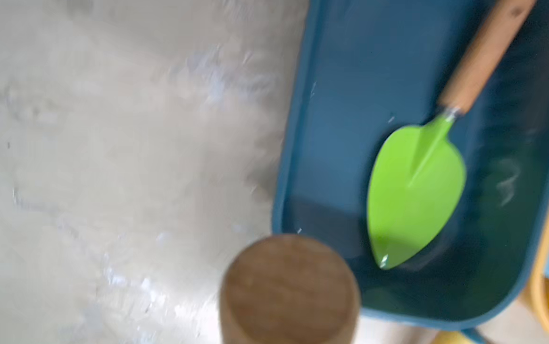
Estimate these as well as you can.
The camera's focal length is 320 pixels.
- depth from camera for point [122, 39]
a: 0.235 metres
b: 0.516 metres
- a
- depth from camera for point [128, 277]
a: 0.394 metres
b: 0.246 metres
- b
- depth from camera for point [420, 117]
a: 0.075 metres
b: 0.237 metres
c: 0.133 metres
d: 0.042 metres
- b
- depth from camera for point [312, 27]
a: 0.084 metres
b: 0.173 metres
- b
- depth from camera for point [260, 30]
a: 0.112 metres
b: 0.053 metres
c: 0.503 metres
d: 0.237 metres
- d
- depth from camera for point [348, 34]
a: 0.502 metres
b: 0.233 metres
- b
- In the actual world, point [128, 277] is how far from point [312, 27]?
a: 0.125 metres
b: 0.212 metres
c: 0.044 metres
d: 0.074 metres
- b
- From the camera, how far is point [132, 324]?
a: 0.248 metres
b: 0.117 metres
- a
